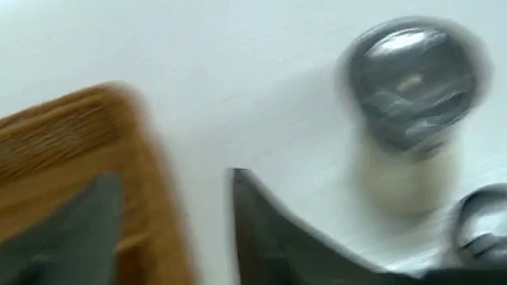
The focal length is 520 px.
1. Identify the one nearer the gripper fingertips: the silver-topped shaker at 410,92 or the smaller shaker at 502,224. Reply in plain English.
My pick is the silver-topped shaker.
